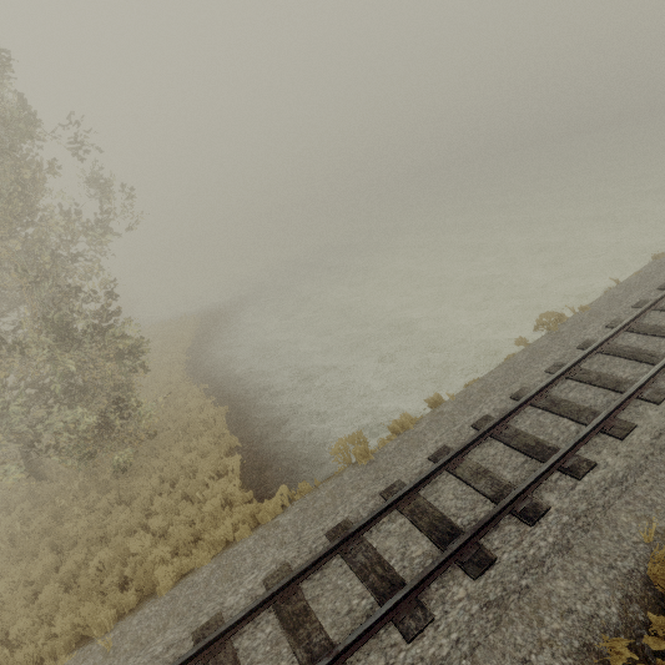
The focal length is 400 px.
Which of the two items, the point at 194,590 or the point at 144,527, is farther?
the point at 144,527

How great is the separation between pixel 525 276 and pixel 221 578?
61.8 ft

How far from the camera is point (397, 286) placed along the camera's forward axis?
24.2 metres

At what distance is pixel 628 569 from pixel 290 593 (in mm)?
5338

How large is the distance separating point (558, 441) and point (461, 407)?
2540 mm

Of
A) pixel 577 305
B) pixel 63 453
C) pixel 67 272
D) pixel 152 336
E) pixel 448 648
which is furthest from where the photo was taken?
pixel 152 336

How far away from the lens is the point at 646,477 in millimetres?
7496

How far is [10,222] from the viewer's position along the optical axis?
10.2 meters

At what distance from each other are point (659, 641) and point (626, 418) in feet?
14.0

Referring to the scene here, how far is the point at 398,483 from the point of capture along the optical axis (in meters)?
8.72

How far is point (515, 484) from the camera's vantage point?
794 centimetres

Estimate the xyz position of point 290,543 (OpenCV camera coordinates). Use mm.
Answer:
(-889, 4313, 8321)

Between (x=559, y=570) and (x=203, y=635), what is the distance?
5922mm

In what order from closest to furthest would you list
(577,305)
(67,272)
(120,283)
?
(67,272) → (577,305) → (120,283)

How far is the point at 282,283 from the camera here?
32496mm

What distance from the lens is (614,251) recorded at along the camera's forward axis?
20.0 m

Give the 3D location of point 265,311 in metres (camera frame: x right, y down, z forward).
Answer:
(-4.62, -1.48, 26.87)

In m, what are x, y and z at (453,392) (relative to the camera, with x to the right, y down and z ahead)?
(3.81, 1.88, 12.90)

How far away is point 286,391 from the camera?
15771mm

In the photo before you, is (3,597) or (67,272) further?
(67,272)

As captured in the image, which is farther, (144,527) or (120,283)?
(120,283)
